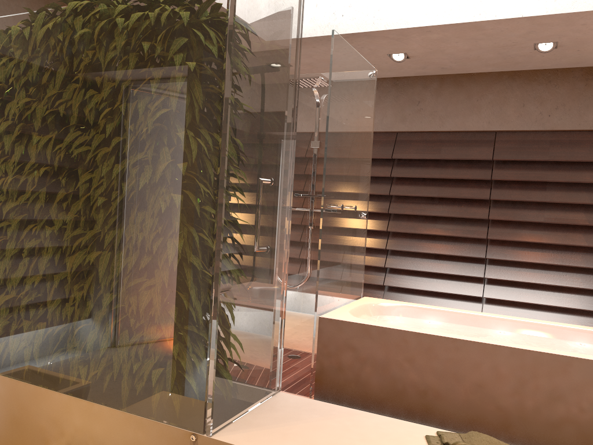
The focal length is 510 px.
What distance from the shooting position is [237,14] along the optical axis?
1150 millimetres

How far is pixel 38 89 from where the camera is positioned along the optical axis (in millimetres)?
1410

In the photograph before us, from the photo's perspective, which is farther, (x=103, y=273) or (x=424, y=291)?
(x=424, y=291)

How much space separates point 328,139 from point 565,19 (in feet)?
6.12

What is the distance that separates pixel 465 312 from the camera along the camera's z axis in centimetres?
350

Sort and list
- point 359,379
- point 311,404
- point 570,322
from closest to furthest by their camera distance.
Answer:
point 311,404, point 359,379, point 570,322

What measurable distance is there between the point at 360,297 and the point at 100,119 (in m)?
2.83

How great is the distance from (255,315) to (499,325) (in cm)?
256

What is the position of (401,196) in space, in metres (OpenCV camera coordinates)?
(1.09, -0.27, 5.38)

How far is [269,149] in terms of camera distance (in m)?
1.33

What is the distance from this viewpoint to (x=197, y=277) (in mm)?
1185

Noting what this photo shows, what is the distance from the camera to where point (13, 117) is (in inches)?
57.2

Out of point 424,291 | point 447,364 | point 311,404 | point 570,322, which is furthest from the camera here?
point 424,291

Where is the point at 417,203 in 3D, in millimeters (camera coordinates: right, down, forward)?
(1245, -193, 5270)

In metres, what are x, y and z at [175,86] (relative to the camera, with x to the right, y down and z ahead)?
(-0.29, -0.32, 1.21)

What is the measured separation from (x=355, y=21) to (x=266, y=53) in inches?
115

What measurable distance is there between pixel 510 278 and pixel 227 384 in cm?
424

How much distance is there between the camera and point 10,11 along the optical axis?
1.46m

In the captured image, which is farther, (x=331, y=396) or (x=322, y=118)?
(x=322, y=118)

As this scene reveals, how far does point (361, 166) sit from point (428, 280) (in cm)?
206

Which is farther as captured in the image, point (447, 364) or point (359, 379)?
point (359, 379)

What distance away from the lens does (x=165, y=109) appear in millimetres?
1223

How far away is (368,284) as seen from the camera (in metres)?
5.53
